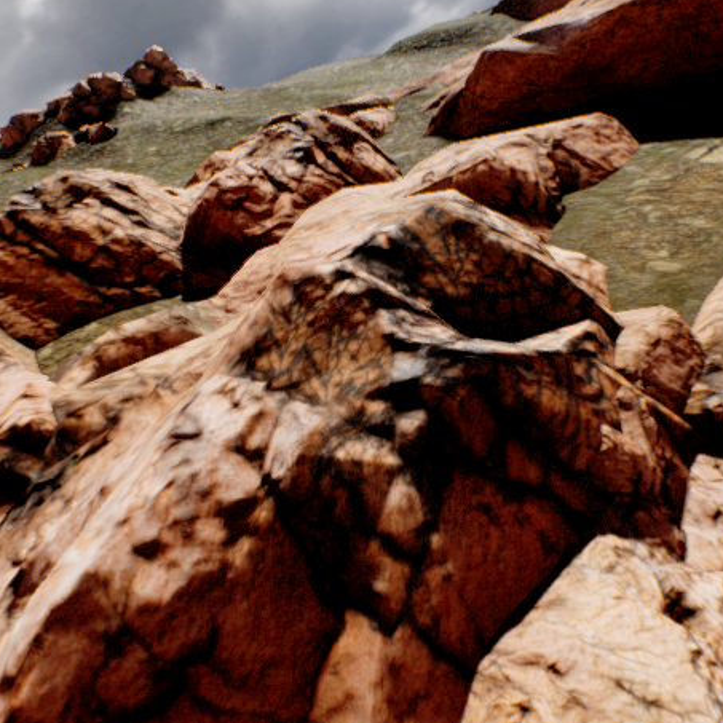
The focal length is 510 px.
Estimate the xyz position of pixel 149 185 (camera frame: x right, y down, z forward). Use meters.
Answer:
(-14.39, -11.91, 33.16)

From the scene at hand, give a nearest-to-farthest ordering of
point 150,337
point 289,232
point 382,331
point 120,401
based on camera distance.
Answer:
1. point 382,331
2. point 120,401
3. point 150,337
4. point 289,232

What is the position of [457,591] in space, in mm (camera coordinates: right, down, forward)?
(1440, 3504, 8122)

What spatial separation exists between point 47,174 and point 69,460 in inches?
2334

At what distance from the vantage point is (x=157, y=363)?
59.7 feet

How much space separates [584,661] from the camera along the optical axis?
23.0 feet

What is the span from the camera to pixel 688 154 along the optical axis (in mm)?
26845

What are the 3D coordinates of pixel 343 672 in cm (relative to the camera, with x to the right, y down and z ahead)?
(-28, 447, 759)

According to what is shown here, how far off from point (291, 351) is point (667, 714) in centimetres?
769

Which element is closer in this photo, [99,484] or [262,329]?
[262,329]

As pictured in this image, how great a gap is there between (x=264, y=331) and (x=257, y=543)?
182 inches

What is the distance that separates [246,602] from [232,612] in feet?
0.78

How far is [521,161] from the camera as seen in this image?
24.3m

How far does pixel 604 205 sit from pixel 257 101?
5888 cm

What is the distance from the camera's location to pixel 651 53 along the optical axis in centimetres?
3353

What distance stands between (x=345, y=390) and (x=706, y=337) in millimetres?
9614

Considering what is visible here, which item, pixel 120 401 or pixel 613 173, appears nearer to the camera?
pixel 120 401

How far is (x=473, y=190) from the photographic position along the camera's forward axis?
2320 centimetres

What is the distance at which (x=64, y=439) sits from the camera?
15.0 meters

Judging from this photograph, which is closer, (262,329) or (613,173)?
(262,329)

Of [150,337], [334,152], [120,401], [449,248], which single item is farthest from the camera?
[334,152]

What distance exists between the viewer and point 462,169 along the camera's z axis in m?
23.5

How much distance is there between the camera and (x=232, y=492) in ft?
27.9
